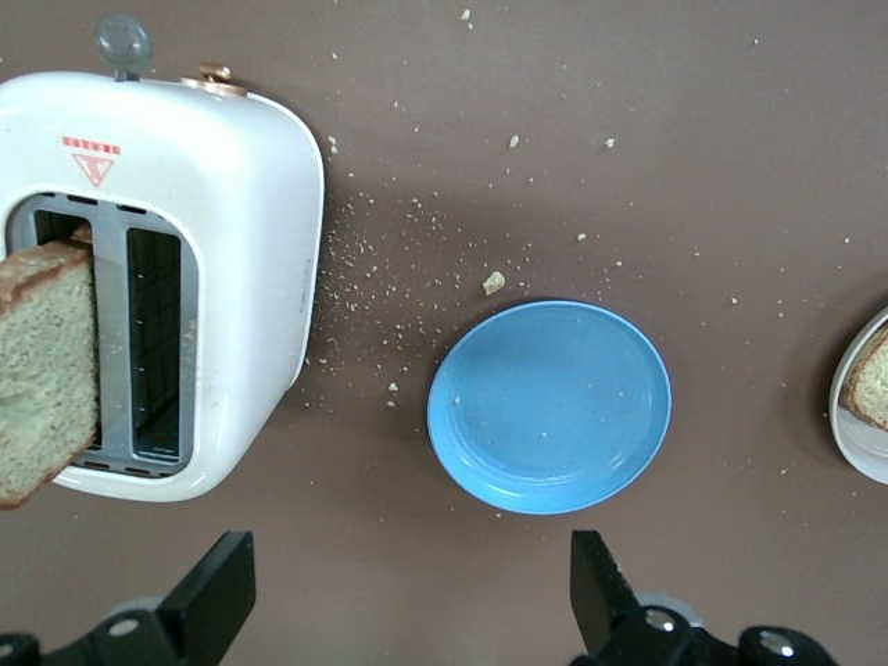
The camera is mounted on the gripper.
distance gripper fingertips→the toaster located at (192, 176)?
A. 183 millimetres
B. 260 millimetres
A. 183 millimetres
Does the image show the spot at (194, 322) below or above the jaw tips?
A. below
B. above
B. above
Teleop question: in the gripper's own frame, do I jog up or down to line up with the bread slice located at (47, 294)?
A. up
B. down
A. up
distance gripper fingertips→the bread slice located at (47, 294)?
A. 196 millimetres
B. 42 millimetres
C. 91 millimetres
A. 196 millimetres
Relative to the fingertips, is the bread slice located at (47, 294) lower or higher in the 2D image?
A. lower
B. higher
B. higher
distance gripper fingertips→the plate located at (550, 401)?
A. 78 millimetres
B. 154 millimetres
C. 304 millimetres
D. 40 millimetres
C. 304 millimetres
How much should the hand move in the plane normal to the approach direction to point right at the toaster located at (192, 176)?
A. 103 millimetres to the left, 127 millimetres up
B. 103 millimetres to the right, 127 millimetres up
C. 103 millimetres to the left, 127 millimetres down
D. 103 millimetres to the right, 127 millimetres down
A. 103 millimetres to the left, 127 millimetres up
